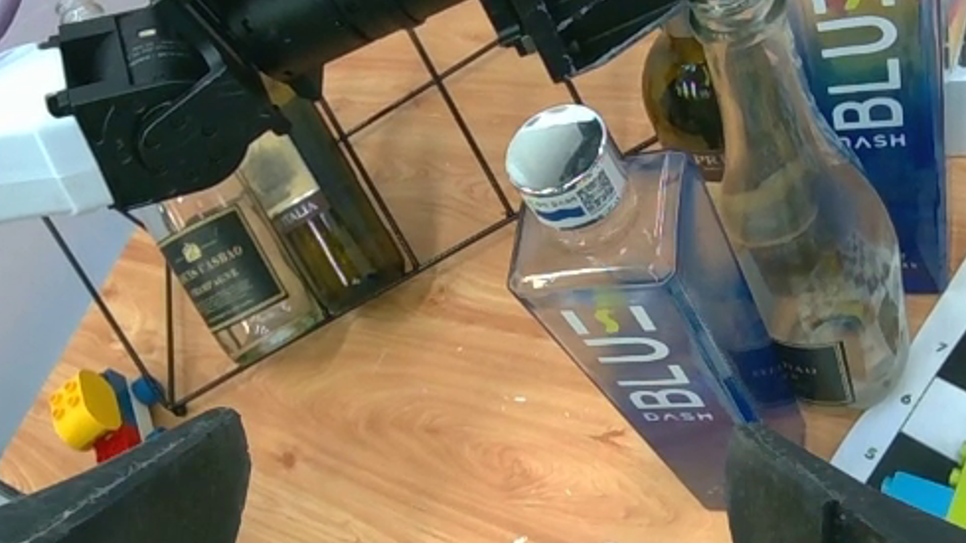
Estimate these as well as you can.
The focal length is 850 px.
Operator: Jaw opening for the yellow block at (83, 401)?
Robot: Roughly 5.2 centimeters.
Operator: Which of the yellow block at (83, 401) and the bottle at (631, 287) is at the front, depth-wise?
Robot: The bottle, by the look of it.
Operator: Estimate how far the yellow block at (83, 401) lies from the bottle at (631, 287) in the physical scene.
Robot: Best guess: 54.6 centimeters.
